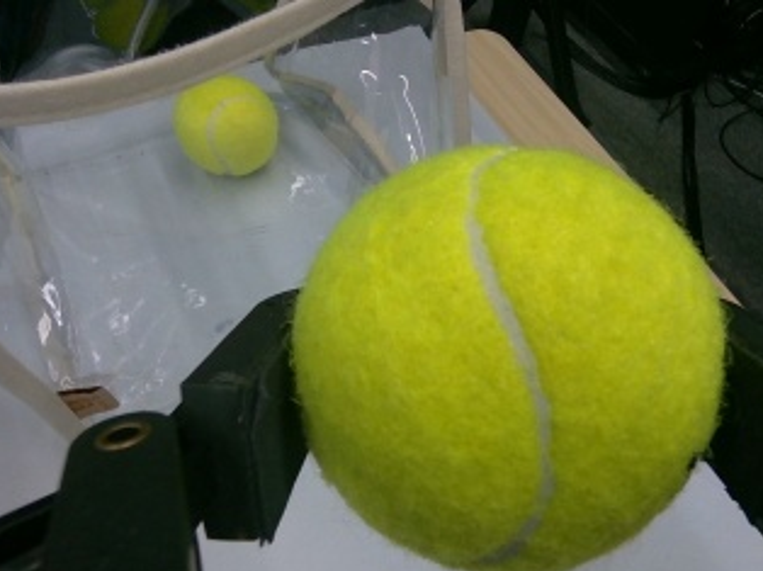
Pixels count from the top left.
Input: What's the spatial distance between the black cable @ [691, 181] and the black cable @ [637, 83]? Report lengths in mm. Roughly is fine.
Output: 358
